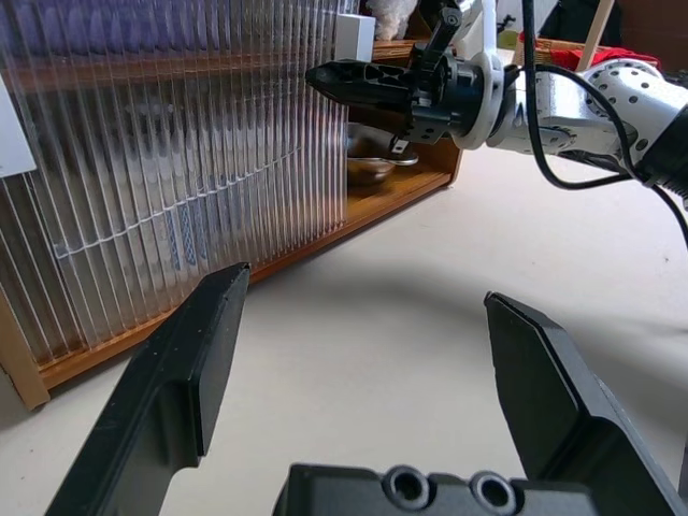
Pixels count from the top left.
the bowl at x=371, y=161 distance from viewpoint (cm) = 43.4
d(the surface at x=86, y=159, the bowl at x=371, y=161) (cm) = 28.3
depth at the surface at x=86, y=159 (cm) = 20.2
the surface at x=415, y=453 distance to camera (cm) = 22.0
